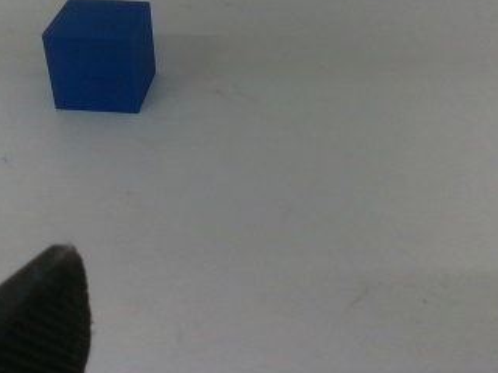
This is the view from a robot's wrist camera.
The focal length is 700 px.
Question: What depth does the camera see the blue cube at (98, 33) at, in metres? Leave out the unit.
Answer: 0.403

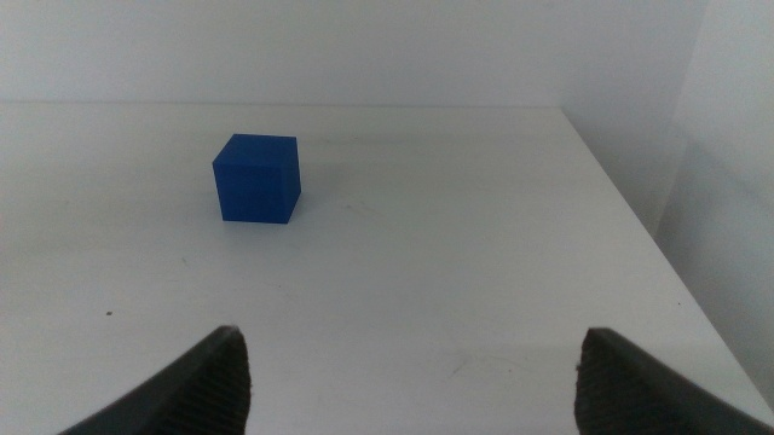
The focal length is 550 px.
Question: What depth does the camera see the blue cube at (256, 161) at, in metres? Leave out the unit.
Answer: 0.405

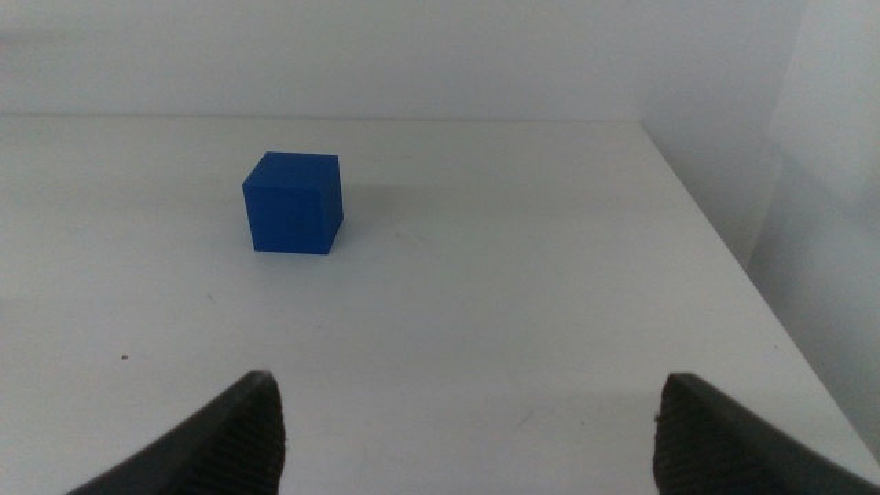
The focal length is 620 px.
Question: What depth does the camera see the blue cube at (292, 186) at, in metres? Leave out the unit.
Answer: 0.399

